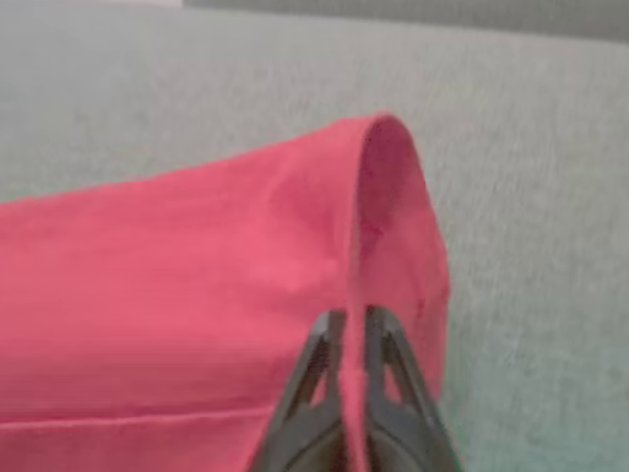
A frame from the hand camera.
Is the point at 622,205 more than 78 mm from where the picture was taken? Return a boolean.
true
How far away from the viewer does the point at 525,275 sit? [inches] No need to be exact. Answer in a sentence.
Seen from the camera, the point at 525,275 lies at a depth of 6 in.
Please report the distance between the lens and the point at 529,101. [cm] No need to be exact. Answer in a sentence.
The camera is separated from the point at 529,101 by 22 cm.
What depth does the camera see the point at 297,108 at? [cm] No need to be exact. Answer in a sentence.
The point at 297,108 sits 22 cm from the camera.
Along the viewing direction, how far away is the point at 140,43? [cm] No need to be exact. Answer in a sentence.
Measured from the camera, the point at 140,43 is 27 cm away.
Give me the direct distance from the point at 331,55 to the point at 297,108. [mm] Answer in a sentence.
The segment joining the point at 331,55 and the point at 297,108 has a length of 42 mm.
